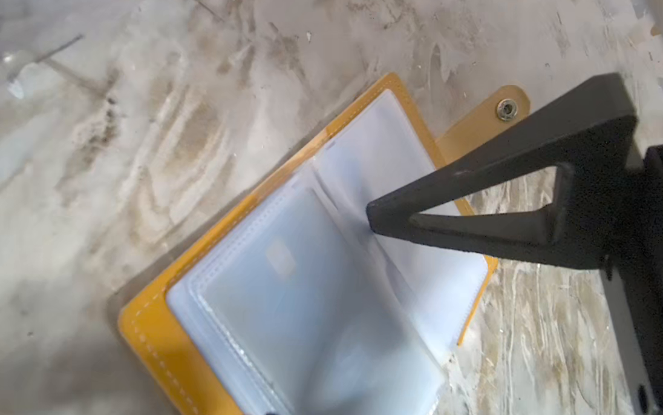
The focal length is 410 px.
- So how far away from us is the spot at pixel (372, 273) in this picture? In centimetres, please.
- Depth: 15.4 cm.
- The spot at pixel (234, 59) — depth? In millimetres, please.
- 143 mm, roughly.
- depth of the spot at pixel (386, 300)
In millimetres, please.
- Estimated at 156 mm.
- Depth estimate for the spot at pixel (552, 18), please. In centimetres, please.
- Roughly 38.0 cm.
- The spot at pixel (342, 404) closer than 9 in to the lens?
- yes
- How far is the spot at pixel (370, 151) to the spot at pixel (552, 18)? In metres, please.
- 0.294 m
